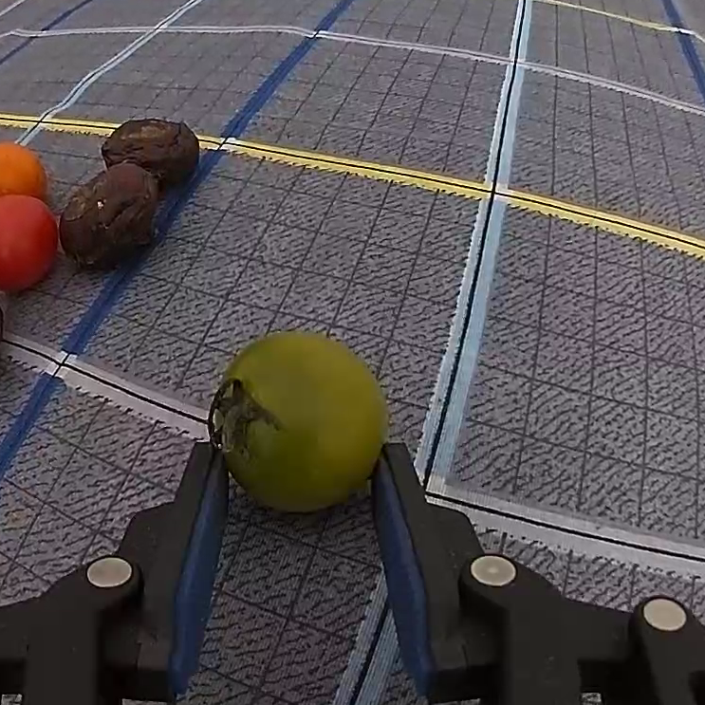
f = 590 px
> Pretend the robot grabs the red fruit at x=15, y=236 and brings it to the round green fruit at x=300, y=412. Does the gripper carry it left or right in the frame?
right
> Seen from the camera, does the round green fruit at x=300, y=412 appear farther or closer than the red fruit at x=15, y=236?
closer
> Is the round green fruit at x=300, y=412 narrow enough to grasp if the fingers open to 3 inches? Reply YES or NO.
YES
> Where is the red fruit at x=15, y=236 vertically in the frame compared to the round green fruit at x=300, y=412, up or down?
up
